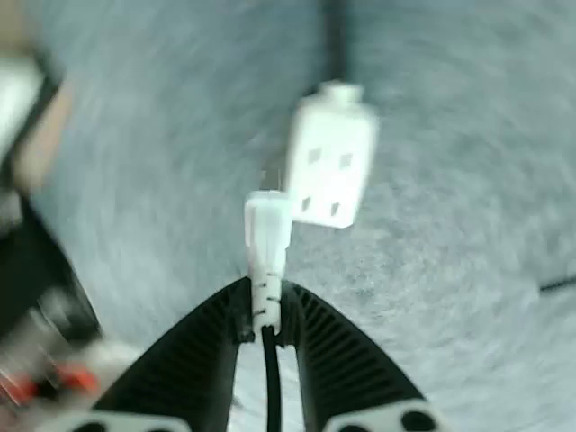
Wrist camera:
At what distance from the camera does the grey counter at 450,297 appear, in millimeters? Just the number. 206
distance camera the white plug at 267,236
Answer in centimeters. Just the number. 12.6
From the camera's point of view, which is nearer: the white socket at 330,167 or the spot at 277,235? spot at 277,235
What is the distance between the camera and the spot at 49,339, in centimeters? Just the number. 22.7
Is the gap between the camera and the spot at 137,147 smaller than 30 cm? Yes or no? yes
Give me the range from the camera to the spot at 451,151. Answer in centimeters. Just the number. 16.6
